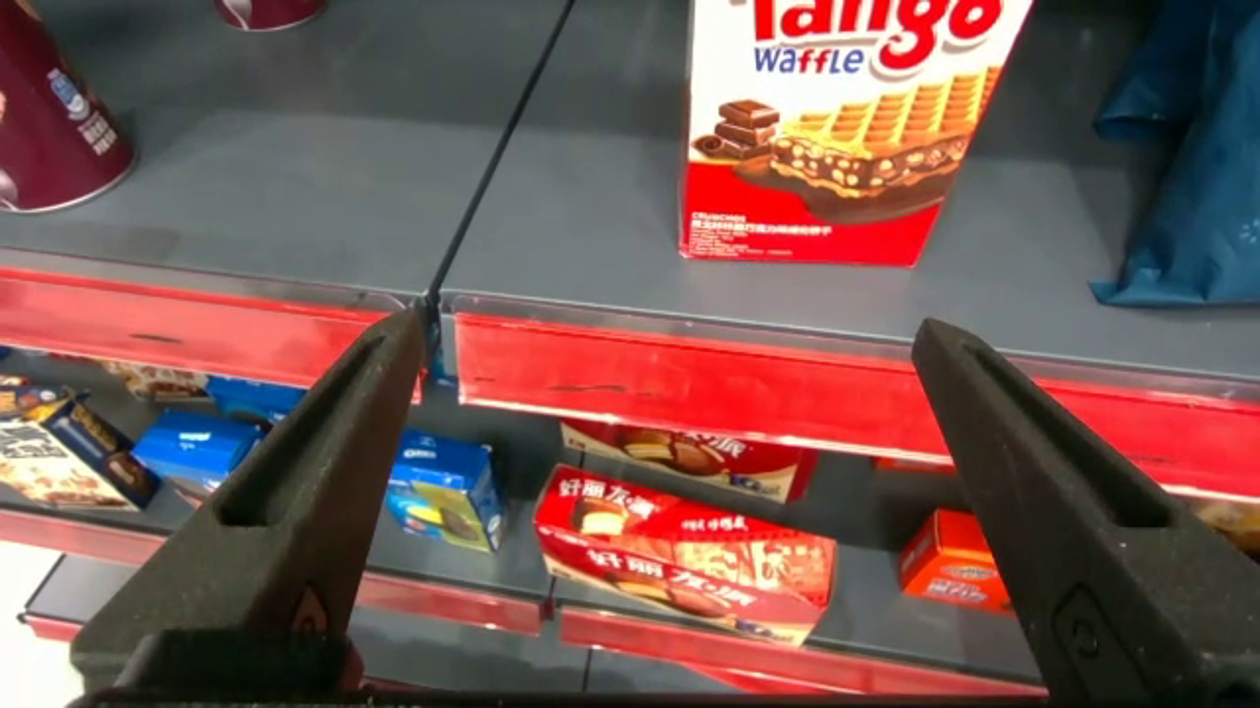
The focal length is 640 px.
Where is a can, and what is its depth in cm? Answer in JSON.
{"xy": [67, 156], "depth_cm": 30.6}
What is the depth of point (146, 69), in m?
0.393
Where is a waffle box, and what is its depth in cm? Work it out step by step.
Location: (841, 85)
Opposite edges: (690, 132), (971, 132)
Apparent size = 971 - 690 = 281 px
Actual size ≈ 9.6 cm
Depth = focal length · actual size / apparent size = 640 · 9.6 / 281 = 21.9 cm
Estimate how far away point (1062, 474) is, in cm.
8.2
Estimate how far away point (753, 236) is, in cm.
26.1
